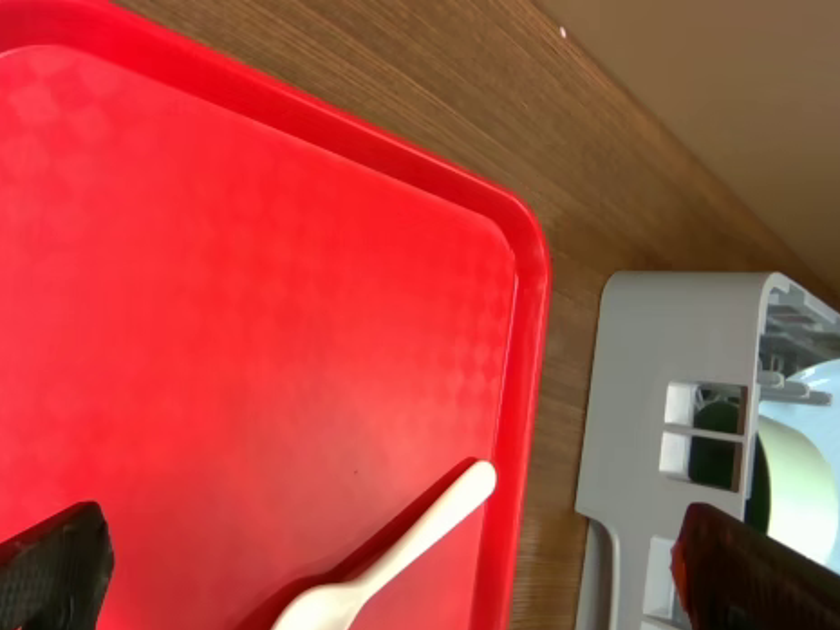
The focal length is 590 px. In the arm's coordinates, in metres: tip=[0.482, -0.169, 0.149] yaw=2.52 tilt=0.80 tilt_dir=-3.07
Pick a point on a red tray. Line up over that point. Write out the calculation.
Red tray: at (190, 315)
Where the gripper would land: (135, 420)
Gap right in the picture ≈ 0.019 m
Gap up in the picture ≈ 0.040 m
Picture right, in the arm's axes = (cos(yaw), sin(yaw)) = (cos(2.52), sin(2.52)) = (-0.813, 0.582)
Picture up, in the arm's axes = (-sin(yaw), cos(yaw)) = (-0.582, -0.813)
Move = gap right × picture right + gap up × picture up = 0.019 × (-0.813, 0.582) + 0.040 × (-0.582, -0.813) = (-0.039, -0.021) m
Goal = tip + move = (0.482, -0.169) + (-0.039, -0.021) = (0.443, -0.190) m
Distance to move = √((-0.039)² + (-0.021)²) = 0.044 m
Lined up to begin with (within 0.02 m)? 0.044 ≥ 0.02, so no
